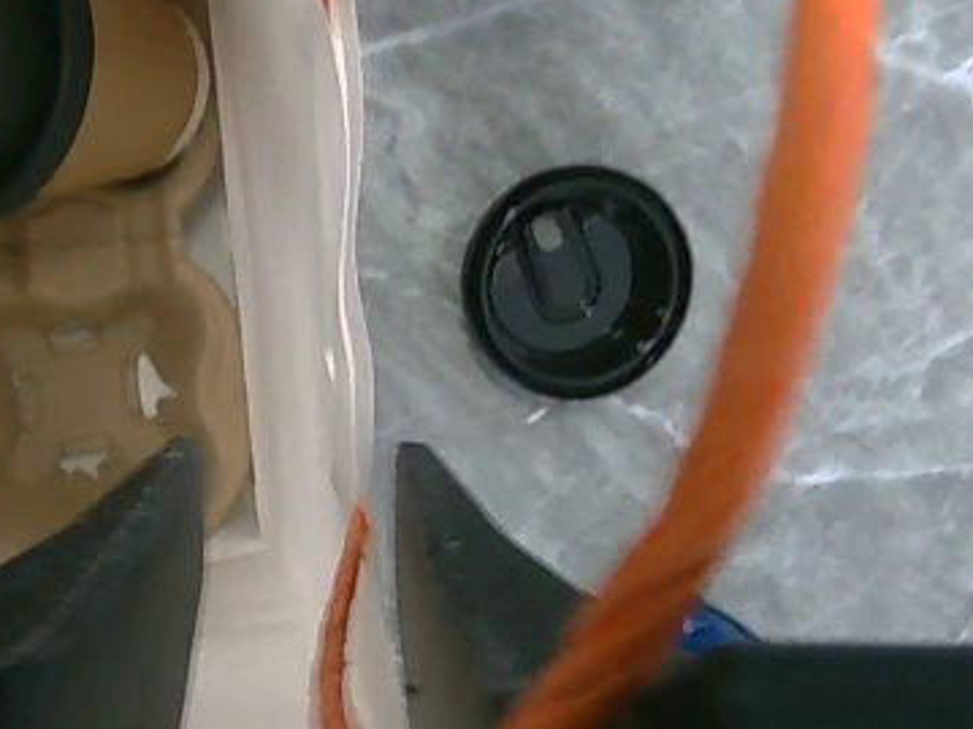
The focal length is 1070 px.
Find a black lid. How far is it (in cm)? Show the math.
Position in the image: (575, 258)
Edges: (495, 363), (660, 198)
Size in the image = √((660 − 495)² + (363 − 198)²) = 233 px
Real size ≈ 8.8 cm
Depth = focal length × real size / size in the image = 1070 × 8.8 / 233 = 40.4 cm
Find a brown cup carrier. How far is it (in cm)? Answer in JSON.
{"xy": [82, 345], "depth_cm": 37.7}
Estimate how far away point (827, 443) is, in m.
0.449
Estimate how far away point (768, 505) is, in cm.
44.7
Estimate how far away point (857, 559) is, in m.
0.457
